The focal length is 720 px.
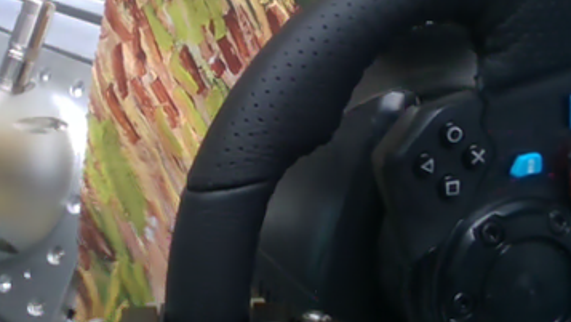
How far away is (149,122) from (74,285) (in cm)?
15.2

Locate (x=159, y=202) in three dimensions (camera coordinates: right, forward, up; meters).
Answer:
(-0.101, 0.575, -0.034)

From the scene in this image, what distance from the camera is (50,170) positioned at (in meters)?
0.59

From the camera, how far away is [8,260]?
0.63 metres

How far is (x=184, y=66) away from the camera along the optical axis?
22.97 inches

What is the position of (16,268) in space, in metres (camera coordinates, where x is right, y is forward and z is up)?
(-0.237, 0.628, -0.095)

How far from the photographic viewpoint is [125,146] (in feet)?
1.95

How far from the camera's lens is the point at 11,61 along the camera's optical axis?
1.941 feet

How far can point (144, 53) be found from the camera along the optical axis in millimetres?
603

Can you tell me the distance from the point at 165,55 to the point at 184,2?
0.05m

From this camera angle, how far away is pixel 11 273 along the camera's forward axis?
630 millimetres

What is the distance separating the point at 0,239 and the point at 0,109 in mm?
114

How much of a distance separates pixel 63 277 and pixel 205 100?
0.642 ft

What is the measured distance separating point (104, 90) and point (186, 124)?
0.09 meters

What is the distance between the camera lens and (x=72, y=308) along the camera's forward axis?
23.63 inches

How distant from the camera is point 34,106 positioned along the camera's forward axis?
600 millimetres

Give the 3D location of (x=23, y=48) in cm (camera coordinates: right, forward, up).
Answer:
(-22.1, 59.0, 9.4)

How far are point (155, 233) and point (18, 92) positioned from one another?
0.17 m
